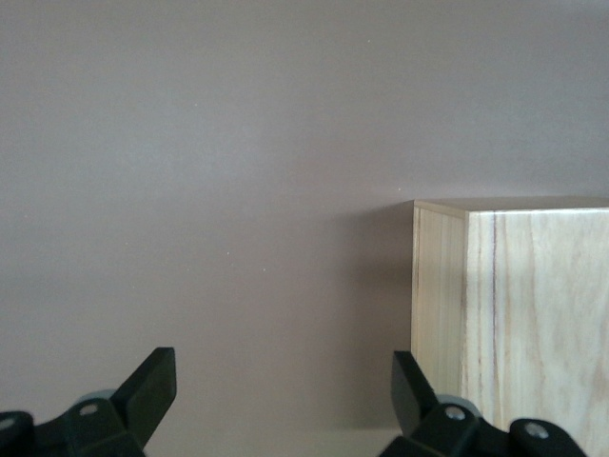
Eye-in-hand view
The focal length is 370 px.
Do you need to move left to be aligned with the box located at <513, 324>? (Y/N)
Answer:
N
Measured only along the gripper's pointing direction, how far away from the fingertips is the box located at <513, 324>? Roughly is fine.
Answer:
Along the tool axis, the box located at <513, 324> sits beyond the tool tip by 0.24 meters.
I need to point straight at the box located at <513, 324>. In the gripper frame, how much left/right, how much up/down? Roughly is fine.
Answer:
The sideways and vertical offset from the gripper's axis to the box located at <513, 324> is 0.24 meters to the right and 0.06 meters down.
